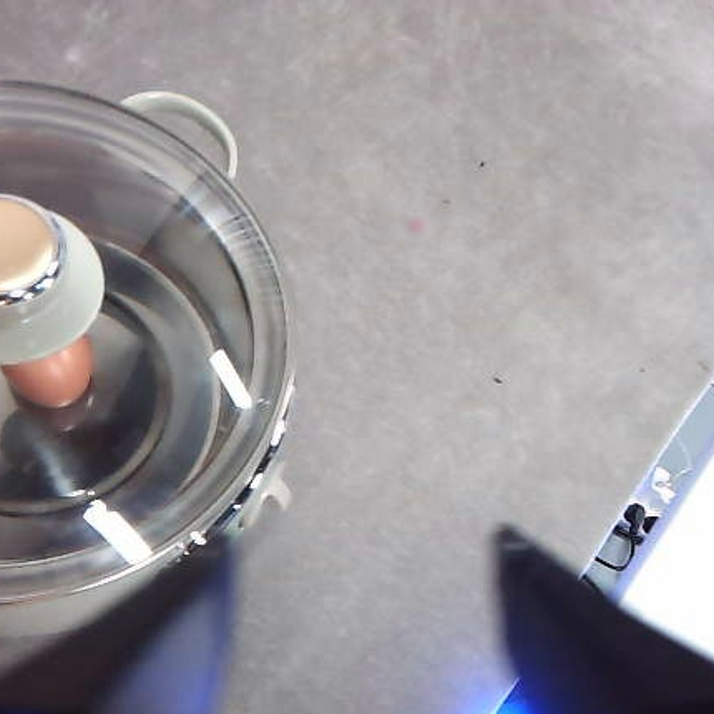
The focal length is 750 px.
Input: Is the strip of image to the left of the knob at [50, 374] narrower than the strip to its right?
Output: yes
Input: To slide the pot at [135, 332] away from the centre of the photo, which side of it should you push on, left or right?
Output: right
Input: Should a centred tool travel towards or away from the left side of the frame to grab the knob at [50, 374]?
Output: towards
